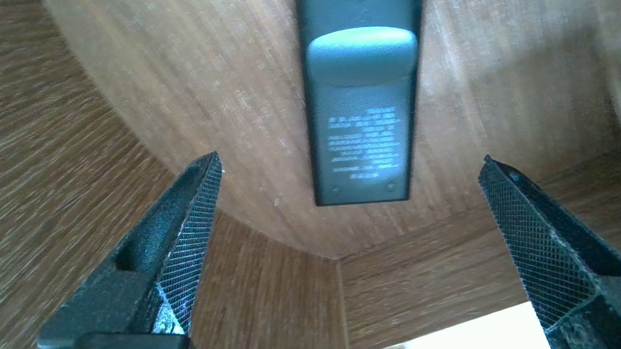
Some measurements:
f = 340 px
Input: How far from the camera would you say the remote control at (361, 113) is in centimeters? Roughly is fine. Format: JSON
Output: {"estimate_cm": 16}
Input: Along the viewing direction, how far away is the spot at (60, 140) in centimeters? Roughly is fine. Format: JSON
Output: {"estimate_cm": 13}
Input: For the spot at (620, 320) and the spot at (331, 39), whose distance to the camera is larger? Format: JSON
Output: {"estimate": "spot at (331, 39)"}
Input: Quick one: depth of the spot at (9, 120) in centimeters? Roughly is fine. Format: JSON
Output: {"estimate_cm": 12}
Input: Measure how far the spot at (263, 78) and the remote control at (361, 113) are from each other. Answer in centimeters. Roughly is fine. Format: JSON
Output: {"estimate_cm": 5}
